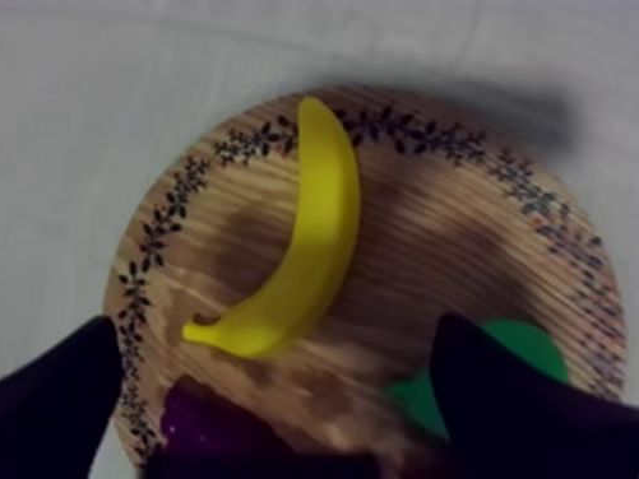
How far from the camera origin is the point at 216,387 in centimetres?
28.3

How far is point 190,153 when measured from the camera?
28.0 centimetres

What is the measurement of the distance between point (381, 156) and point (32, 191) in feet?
0.85

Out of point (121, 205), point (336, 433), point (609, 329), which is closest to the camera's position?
point (609, 329)

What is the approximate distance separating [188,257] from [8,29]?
27.7 centimetres

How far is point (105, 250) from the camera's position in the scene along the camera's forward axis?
1.015 ft

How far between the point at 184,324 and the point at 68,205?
0.12m

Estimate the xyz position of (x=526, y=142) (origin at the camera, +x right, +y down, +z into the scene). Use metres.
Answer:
(0.109, -0.051, 0.242)

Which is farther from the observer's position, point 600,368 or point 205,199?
point 205,199

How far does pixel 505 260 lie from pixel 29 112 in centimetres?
34.8

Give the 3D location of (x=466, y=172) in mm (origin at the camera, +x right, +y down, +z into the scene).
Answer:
(74, -34, 240)

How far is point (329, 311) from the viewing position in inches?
10.49

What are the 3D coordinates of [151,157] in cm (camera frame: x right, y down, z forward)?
(-10.7, -5.2, 30.0)

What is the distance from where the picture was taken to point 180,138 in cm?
29.4

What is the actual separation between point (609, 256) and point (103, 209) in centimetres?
30.9

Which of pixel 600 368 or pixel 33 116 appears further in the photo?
pixel 33 116

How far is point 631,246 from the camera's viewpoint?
0.745 ft

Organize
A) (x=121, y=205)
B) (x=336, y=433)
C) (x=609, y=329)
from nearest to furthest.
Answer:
(x=609, y=329), (x=336, y=433), (x=121, y=205)

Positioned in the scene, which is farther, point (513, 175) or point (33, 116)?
point (33, 116)

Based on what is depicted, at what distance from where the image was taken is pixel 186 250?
284mm

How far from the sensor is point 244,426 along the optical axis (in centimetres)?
26.3

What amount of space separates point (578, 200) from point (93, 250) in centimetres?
30.0

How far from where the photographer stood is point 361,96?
0.831 ft
